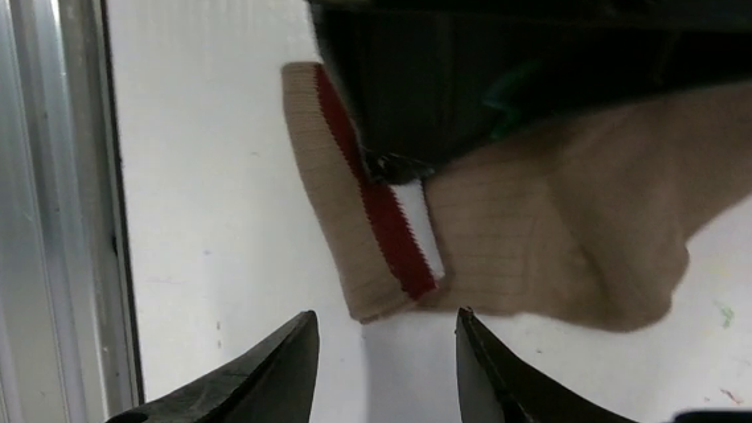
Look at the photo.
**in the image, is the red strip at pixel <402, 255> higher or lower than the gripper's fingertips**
Higher.

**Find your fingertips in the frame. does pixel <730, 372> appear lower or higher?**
Lower.

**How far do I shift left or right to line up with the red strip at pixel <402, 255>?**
Right: 0.5 cm.

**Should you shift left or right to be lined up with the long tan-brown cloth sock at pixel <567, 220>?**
Right.

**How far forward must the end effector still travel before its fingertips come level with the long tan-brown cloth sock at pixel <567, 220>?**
3.7 cm.

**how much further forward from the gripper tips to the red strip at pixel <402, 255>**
1.8 cm.

